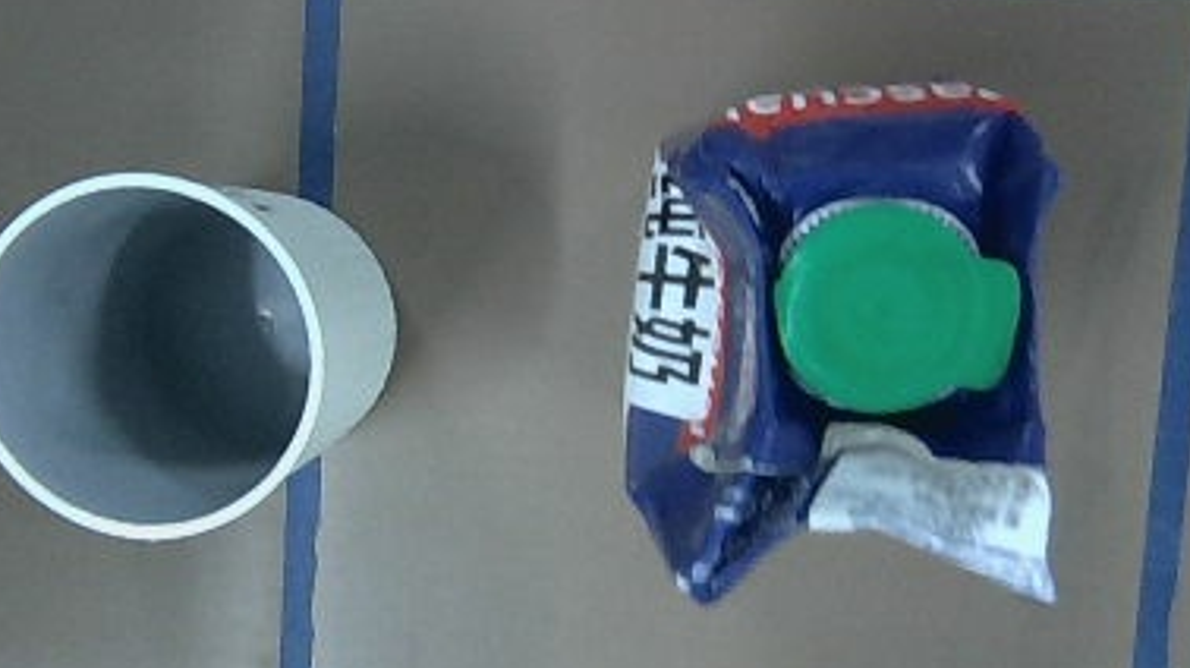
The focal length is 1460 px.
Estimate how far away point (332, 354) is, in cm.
33.2
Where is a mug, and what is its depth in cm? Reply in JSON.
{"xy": [165, 338], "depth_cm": 42.0}
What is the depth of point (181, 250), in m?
0.412
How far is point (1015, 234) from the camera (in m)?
0.217
